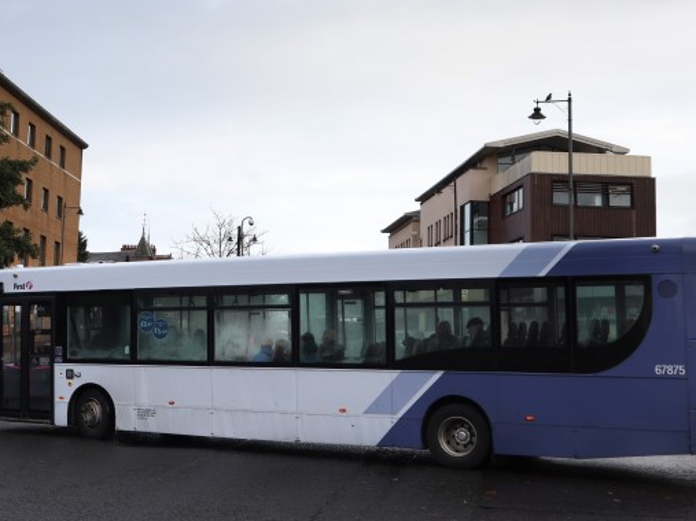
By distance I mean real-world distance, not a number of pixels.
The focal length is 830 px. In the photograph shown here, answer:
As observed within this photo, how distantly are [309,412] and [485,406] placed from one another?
238 centimetres

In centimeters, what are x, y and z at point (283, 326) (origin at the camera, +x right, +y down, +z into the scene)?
(-88, 91, 1139)

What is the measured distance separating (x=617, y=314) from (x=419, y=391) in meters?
2.55

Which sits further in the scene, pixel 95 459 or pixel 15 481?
pixel 95 459

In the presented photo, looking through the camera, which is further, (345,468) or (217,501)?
(345,468)

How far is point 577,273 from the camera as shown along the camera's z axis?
9826 millimetres

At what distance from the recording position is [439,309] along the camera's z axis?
34.5 ft

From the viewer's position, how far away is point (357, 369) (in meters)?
10.8

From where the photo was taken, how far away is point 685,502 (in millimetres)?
8481

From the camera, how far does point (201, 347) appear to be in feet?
39.1

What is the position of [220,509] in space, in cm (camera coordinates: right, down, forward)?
(-123, 239, 795)

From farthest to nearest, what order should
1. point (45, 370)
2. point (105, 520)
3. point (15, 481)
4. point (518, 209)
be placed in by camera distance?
point (518, 209)
point (45, 370)
point (15, 481)
point (105, 520)

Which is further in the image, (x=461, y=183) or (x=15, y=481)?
(x=461, y=183)

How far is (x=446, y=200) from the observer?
217 feet

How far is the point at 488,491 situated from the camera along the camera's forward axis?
29.3ft

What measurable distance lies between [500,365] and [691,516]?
286 cm

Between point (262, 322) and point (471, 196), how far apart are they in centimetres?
4601

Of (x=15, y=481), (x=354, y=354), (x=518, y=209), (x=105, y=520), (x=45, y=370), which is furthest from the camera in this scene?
(x=518, y=209)

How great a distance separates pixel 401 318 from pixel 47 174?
2023 inches

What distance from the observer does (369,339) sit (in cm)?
1083

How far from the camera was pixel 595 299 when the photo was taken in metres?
9.73

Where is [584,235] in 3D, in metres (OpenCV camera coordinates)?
(13.32, -1.43, 47.25)

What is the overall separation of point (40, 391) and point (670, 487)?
9.38m
